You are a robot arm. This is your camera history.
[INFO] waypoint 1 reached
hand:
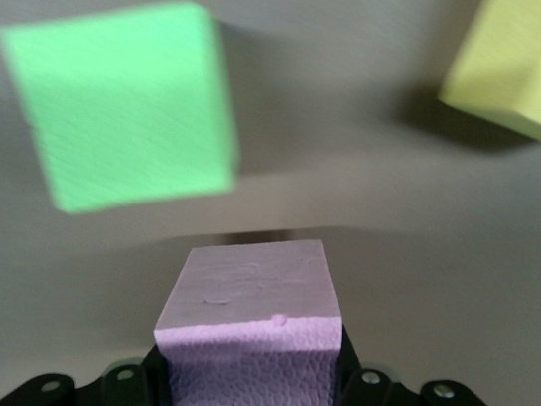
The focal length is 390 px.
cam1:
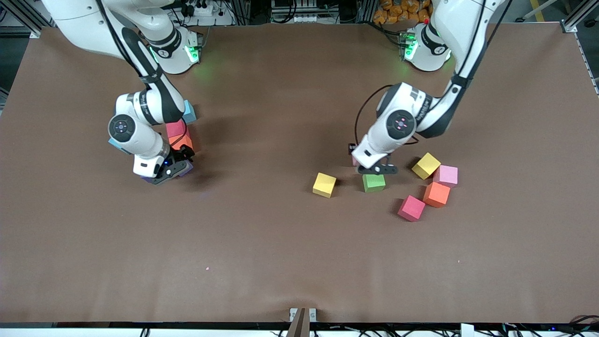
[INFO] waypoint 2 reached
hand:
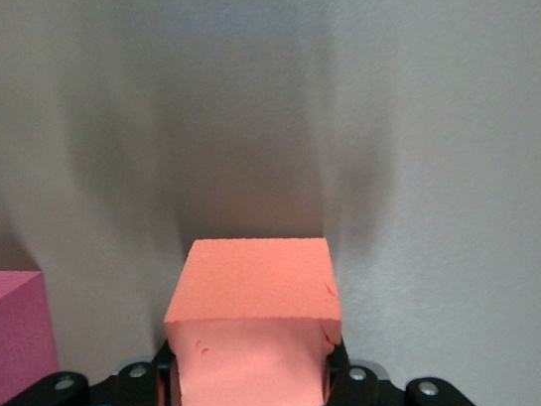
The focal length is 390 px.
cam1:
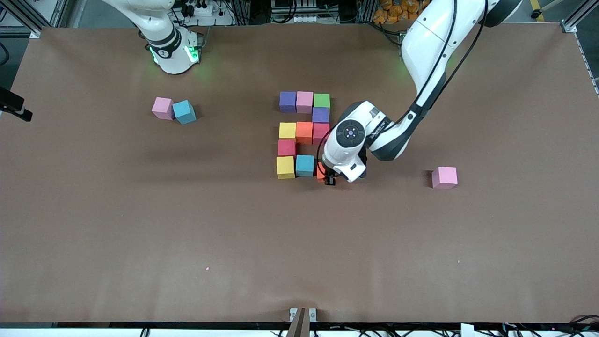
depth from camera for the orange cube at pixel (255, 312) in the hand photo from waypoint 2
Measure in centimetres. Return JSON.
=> {"estimate_cm": 12.2}
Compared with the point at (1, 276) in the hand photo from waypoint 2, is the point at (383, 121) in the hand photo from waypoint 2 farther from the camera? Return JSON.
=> {"estimate": false}
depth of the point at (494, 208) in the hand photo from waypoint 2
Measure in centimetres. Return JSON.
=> {"estimate_cm": 16.7}
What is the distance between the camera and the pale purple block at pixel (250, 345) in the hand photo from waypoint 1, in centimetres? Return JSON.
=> {"estimate_cm": 12.1}
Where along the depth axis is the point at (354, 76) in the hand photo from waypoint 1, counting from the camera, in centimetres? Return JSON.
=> {"estimate_cm": 18.1}
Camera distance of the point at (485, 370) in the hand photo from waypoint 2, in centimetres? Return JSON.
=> {"estimate_cm": 18.6}
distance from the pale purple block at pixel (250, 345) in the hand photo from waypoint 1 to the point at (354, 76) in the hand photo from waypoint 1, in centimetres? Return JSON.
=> {"estimate_cm": 12.9}
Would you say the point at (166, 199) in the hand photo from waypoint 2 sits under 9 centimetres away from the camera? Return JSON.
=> {"estimate": false}
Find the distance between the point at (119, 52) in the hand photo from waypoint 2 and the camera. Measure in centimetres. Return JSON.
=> {"estimate_cm": 16.8}
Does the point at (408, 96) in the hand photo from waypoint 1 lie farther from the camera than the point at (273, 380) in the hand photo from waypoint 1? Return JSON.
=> {"estimate": true}
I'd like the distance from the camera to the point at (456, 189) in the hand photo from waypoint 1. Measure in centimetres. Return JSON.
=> {"estimate_cm": 20.0}
